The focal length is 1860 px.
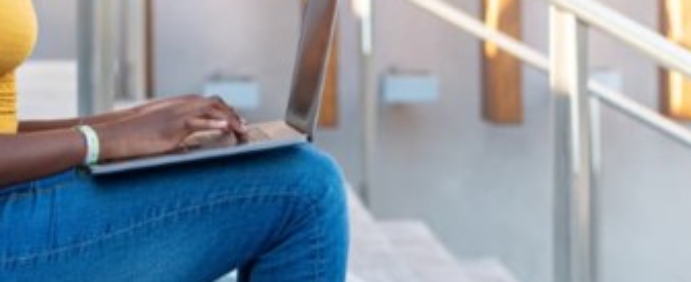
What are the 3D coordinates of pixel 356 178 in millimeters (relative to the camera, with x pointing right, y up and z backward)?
(34, -112, -5645)

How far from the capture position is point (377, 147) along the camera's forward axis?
573 centimetres

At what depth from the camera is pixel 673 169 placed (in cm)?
596

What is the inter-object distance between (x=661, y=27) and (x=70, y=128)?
4.20m

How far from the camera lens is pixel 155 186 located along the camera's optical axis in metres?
1.68

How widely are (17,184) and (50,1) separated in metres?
3.93

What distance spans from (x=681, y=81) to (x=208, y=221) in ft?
13.5

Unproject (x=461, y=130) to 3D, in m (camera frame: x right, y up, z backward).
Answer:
(0.36, 0.03, -5.84)

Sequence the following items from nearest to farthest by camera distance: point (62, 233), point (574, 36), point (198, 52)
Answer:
point (62, 233) < point (574, 36) < point (198, 52)

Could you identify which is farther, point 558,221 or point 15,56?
point 558,221

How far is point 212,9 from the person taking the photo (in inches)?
221

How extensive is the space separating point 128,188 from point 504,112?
3.98 metres

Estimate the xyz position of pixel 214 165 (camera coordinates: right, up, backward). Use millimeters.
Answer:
(-119, -23, -1694)

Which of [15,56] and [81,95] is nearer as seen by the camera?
[15,56]

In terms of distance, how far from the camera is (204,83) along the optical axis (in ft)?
18.0

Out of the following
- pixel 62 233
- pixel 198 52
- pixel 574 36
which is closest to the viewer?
pixel 62 233

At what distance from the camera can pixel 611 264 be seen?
594cm

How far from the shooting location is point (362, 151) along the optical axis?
4736mm

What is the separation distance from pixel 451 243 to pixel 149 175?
4225 millimetres

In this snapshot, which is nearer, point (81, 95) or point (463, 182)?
point (81, 95)

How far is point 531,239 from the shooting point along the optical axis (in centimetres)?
590

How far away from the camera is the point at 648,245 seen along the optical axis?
19.6ft

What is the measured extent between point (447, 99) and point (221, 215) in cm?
414
